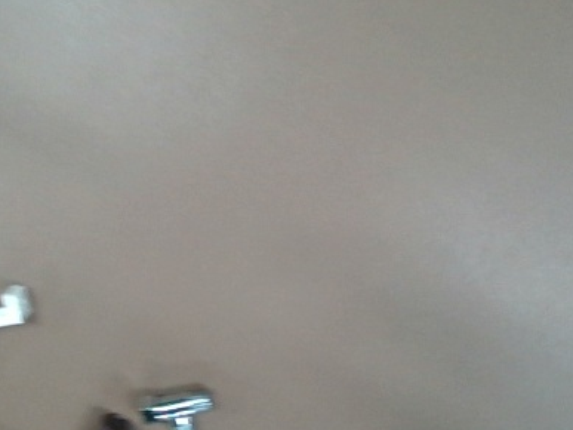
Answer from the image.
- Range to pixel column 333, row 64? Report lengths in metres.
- 0.462 metres
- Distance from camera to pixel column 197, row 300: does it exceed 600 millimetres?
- nope
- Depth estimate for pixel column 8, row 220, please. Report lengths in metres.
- 0.466 metres
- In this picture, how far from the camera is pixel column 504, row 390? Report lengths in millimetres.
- 500 millimetres
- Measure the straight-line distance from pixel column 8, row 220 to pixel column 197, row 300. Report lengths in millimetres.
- 172 millimetres
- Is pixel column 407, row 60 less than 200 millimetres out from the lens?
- nope
